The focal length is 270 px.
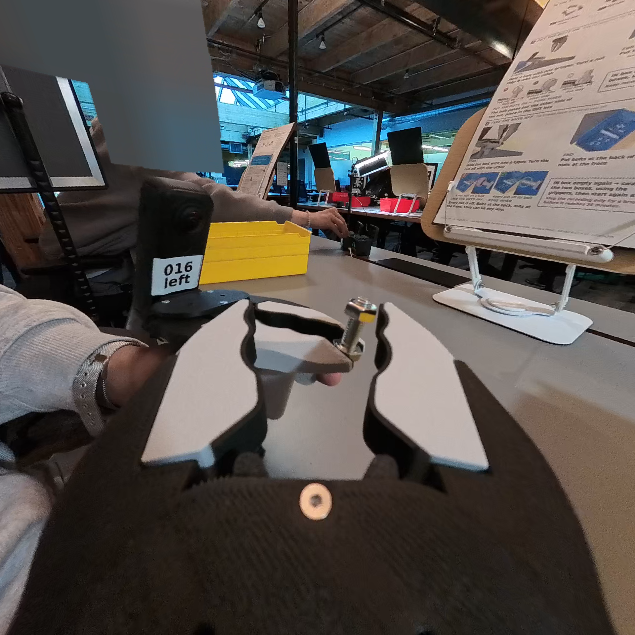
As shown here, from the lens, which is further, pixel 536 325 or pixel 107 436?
pixel 536 325

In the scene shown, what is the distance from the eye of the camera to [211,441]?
0.06 m

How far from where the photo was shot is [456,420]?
7.1cm

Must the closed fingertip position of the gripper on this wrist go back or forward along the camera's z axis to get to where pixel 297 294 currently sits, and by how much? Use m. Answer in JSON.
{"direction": "forward", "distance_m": 0.408}

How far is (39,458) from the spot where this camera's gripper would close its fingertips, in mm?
368

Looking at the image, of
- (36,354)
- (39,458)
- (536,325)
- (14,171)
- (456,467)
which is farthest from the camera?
(14,171)

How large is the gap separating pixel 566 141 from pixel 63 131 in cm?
95.1

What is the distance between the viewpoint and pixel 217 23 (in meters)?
3.98

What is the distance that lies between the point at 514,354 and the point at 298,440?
32.6cm

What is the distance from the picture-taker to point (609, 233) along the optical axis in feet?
1.07

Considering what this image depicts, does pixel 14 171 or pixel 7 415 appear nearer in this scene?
pixel 7 415

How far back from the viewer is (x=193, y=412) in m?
0.07

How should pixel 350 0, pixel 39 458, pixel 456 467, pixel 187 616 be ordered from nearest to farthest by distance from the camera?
pixel 187 616, pixel 456 467, pixel 39 458, pixel 350 0

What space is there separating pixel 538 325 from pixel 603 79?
0.34 metres

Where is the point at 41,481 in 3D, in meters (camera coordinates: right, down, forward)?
(-0.269, 0.161, 0.260)

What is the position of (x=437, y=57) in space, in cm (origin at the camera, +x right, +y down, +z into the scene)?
(221.4, -482.3, 493.4)

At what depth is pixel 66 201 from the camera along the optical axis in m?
0.77

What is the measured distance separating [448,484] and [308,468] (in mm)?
183

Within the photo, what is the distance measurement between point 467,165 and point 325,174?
8.668 feet

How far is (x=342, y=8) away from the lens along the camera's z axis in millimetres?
3986

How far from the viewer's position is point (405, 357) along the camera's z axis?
3.63 inches

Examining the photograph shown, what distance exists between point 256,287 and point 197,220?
386 mm

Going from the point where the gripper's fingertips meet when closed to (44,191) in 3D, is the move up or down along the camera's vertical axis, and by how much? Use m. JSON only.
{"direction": "up", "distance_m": 0.263}

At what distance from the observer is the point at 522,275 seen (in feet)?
8.18

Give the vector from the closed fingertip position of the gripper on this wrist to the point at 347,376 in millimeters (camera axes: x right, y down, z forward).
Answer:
(37, 78, 174)

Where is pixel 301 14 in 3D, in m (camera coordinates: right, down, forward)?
(-0.257, -4.765, 4.184)

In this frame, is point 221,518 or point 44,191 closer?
point 221,518
